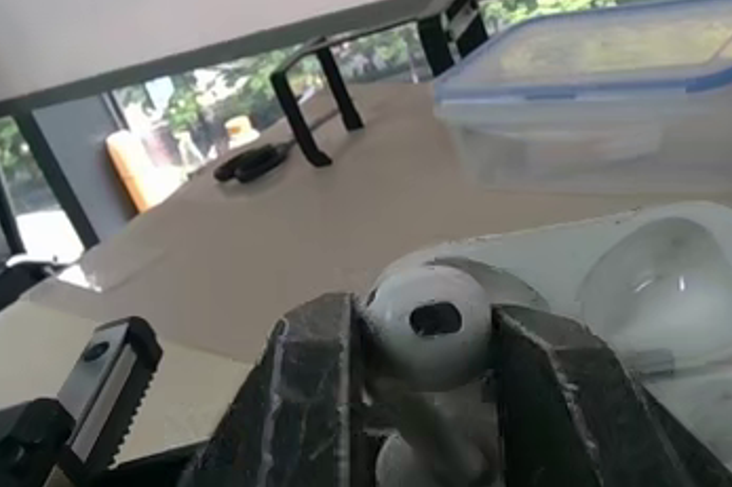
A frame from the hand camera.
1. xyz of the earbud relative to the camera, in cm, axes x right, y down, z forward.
(0.7, 1.0, 9.5)
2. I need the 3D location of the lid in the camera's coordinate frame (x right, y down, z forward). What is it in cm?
(16.7, -10.2, 43.7)
